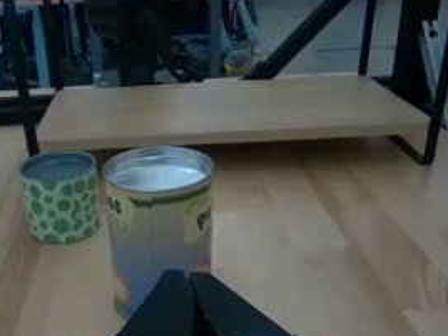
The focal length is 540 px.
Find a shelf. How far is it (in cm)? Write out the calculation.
Location: (228, 107)
Opposite edges: (44, 120), (405, 103)
Size in pixels = √((405 − 44)² + (120 − 103)²) = 361 px
Physical size ≈ 40.3 cm
Distance from the camera = focal length × physical size / size in pixels = 540 × 40.3 / 361 = 60.3 cm
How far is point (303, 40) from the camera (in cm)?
72.3
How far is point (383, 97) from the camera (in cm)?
62.2
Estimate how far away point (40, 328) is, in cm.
36.0
